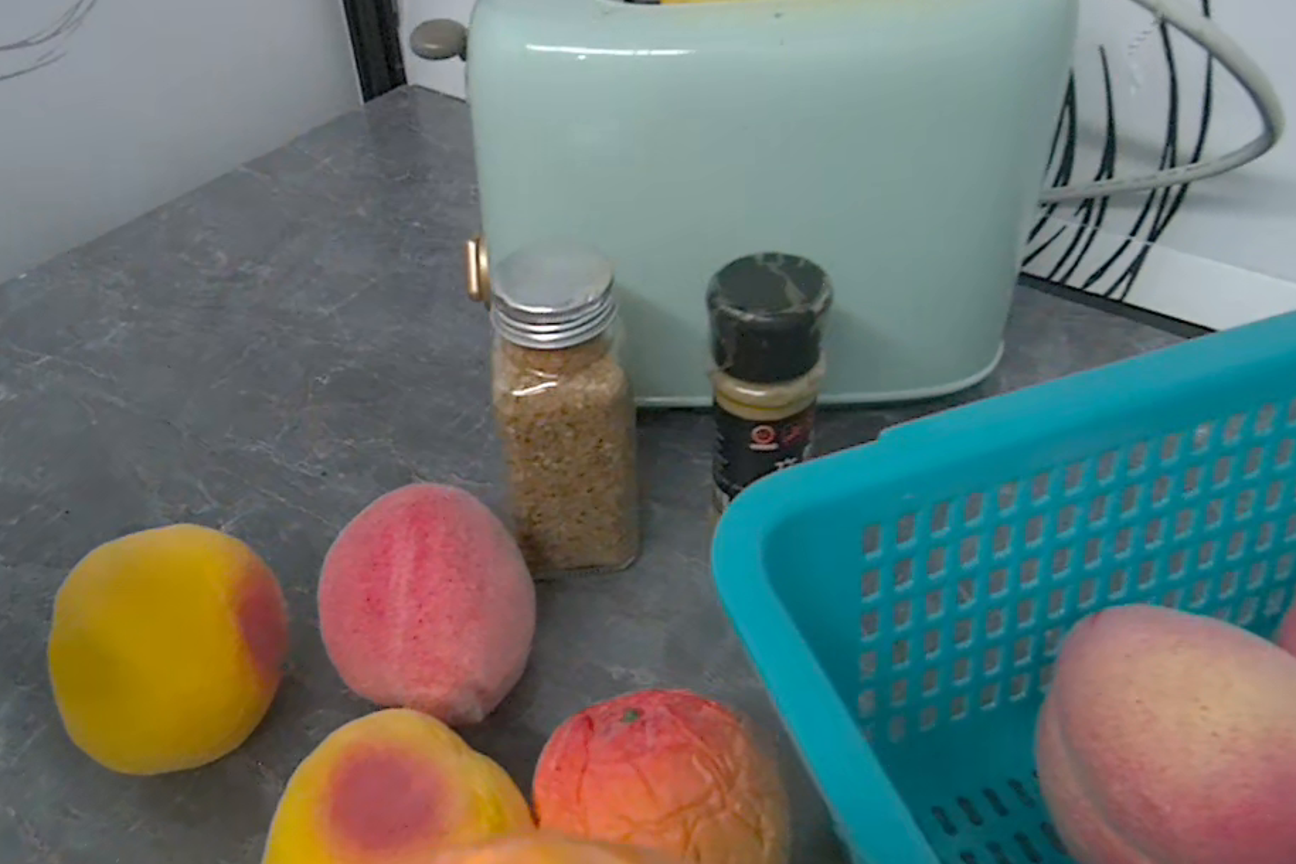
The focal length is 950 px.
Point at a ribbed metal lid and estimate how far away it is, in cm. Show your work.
Position in the image: (550, 288)
Edge pixels: (490, 296), (614, 296)
Size in the image = 614 - 490 = 124 px
Real size ≈ 4.0 cm
Depth = focal length × real size / size in the image = 950 × 4.0 / 124 = 30.6 cm
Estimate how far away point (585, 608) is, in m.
0.37
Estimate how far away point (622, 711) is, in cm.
26.5
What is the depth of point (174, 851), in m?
0.32
